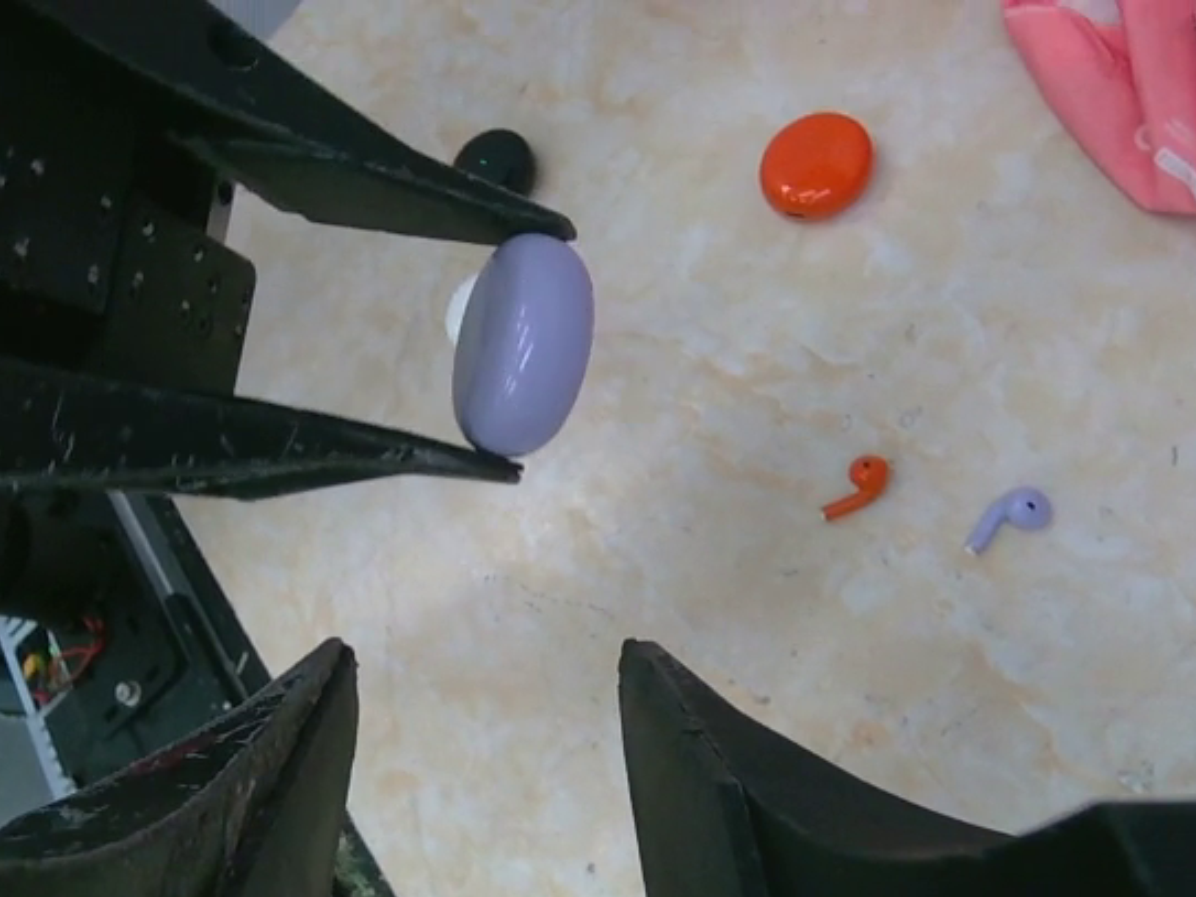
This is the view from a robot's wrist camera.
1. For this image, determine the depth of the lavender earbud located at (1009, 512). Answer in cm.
32.5 cm
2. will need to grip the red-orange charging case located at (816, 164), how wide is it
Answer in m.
0.048 m
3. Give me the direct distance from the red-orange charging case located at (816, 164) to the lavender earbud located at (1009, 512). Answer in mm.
174 mm
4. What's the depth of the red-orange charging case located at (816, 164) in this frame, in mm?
380 mm
